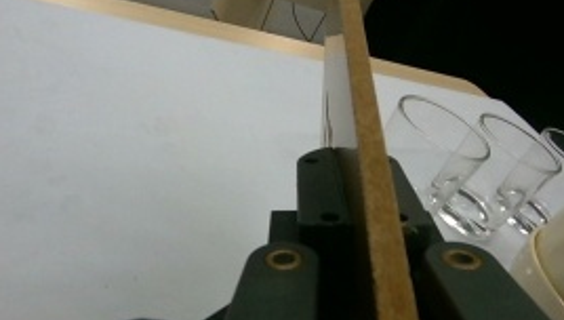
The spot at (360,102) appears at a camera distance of 8.8cm.
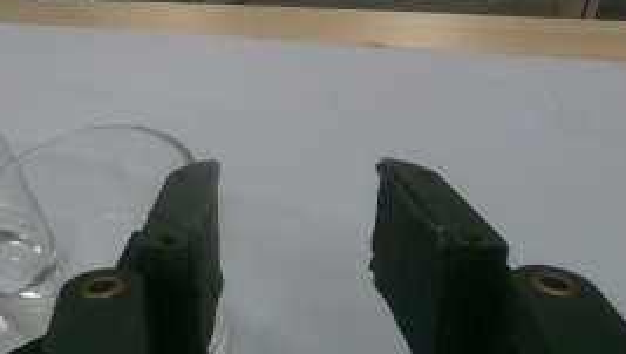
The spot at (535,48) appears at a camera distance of 39.4cm.
